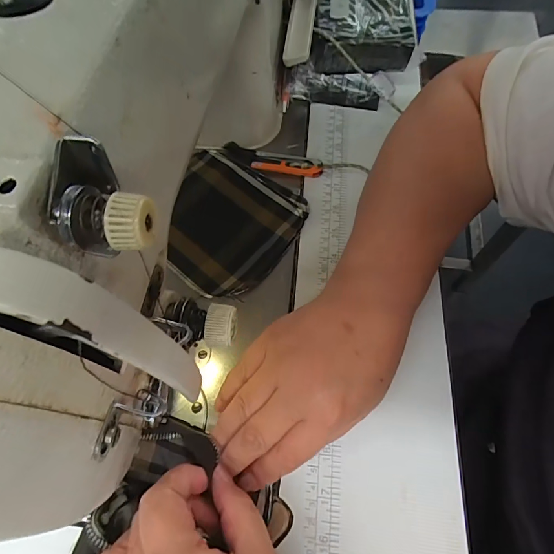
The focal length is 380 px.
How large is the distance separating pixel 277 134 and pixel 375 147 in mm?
99

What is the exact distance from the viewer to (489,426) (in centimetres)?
38.2

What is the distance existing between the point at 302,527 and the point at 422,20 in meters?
0.64

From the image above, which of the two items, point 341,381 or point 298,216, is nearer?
point 341,381

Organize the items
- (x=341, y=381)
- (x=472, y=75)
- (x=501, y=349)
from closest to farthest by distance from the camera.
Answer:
(x=341, y=381), (x=472, y=75), (x=501, y=349)

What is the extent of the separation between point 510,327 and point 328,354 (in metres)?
0.32

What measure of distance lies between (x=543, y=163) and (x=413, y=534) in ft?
0.83

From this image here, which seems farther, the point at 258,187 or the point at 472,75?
the point at 258,187

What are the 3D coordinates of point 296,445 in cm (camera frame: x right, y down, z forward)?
(1.1, 9.9, 22.3)

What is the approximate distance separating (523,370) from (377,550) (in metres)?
0.19

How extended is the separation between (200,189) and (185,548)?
0.28 m

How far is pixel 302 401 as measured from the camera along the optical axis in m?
0.22

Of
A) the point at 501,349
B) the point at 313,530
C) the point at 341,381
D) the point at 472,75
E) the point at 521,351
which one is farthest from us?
the point at 501,349

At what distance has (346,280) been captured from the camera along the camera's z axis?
0.25 metres

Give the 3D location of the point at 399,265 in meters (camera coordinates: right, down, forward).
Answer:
(0.082, -0.008, 0.251)

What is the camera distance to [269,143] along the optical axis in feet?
1.25

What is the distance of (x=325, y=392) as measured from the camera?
21.7 centimetres

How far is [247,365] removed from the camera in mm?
242

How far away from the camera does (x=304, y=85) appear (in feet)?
1.26

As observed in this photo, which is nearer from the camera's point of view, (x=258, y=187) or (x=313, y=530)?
(x=313, y=530)

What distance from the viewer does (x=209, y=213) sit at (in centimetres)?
34.6

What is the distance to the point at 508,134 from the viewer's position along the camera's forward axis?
26.3 centimetres

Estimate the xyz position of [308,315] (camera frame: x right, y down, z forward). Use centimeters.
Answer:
(2.0, 2.5, 24.6)
